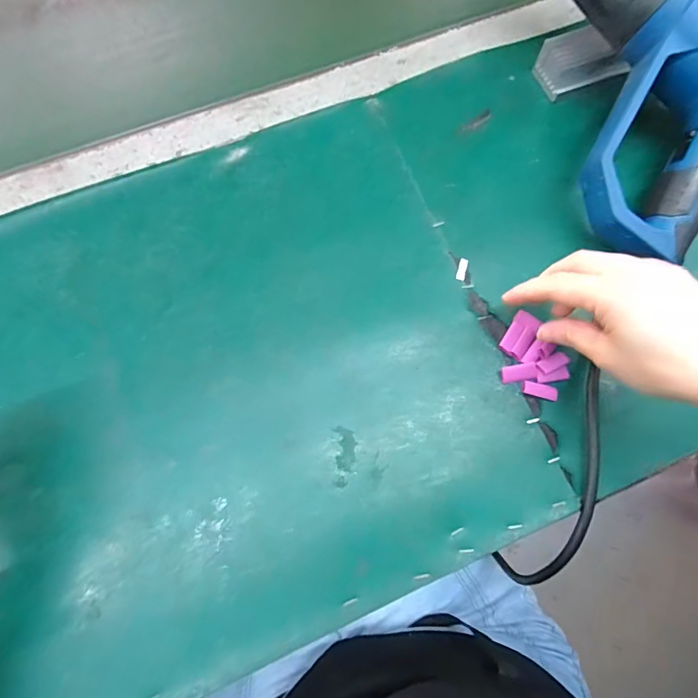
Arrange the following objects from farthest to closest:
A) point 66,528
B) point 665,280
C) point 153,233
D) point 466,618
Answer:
point 466,618 → point 153,233 → point 66,528 → point 665,280

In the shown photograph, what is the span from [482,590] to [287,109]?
501mm

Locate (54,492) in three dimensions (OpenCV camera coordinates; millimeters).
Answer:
(-209, 102, 319)

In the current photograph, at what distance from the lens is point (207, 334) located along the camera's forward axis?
0.358 m

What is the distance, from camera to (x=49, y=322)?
1.176 feet

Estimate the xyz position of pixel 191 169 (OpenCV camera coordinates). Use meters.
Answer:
(-0.138, -0.158, 0.395)

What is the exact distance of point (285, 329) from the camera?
35.6cm

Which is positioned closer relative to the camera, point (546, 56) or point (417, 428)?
point (417, 428)

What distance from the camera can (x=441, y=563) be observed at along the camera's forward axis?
0.306 metres

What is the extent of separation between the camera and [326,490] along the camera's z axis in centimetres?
32.0

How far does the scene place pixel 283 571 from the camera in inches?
12.05

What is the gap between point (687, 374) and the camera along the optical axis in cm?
24.3

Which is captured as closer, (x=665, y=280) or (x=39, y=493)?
(x=665, y=280)

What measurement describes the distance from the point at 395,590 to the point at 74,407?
0.877ft

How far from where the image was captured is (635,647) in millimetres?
962

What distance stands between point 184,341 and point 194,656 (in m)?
0.217

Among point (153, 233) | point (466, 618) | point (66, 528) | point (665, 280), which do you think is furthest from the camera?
point (466, 618)

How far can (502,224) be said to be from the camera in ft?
1.253

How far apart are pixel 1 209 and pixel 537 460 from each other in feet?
1.560

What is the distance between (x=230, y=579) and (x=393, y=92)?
429 millimetres

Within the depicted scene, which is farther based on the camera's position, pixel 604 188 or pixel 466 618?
pixel 466 618

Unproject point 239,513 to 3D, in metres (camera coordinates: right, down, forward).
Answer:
(-0.077, 0.116, 0.318)

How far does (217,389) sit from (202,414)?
21mm
